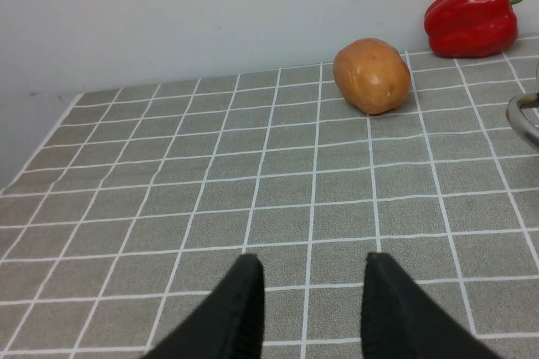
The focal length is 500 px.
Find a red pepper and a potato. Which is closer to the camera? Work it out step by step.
Red pepper: at (471, 16), depth ≈ 50.0 cm
Potato: at (371, 75), depth ≈ 43.8 cm
Comparison: 43.8 < 50.0
Closer: potato
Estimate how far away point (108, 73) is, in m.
0.604
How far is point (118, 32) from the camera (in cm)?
57.1
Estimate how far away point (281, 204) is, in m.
0.385
